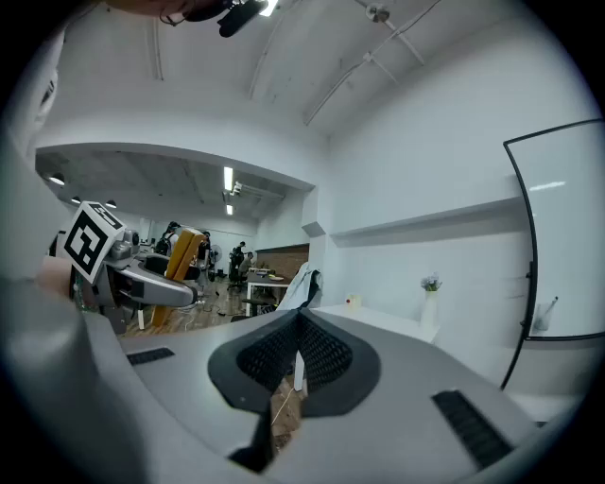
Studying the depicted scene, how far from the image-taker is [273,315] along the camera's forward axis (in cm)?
9.3

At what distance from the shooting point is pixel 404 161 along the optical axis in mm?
954

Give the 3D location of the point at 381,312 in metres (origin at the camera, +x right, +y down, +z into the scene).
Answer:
(0.688, 0.661, 1.090)

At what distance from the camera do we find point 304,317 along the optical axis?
9.4cm

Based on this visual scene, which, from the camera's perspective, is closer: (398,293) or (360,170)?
(398,293)

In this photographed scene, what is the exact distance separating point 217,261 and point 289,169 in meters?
4.886

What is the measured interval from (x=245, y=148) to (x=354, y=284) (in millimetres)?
1975

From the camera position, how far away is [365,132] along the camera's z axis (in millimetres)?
1385

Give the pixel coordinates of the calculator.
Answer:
[184,250]

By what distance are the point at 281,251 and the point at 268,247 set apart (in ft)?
2.825

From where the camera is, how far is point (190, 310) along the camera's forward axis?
1965 mm

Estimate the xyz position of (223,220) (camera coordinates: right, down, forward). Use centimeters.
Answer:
(-324.2, -69.9, 530.0)

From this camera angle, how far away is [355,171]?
4.833 ft

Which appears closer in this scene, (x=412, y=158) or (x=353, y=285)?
(x=412, y=158)

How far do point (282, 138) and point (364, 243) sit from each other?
171.0cm

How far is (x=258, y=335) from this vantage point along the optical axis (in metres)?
0.066

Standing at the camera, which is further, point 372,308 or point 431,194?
point 372,308

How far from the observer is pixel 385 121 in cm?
112.6
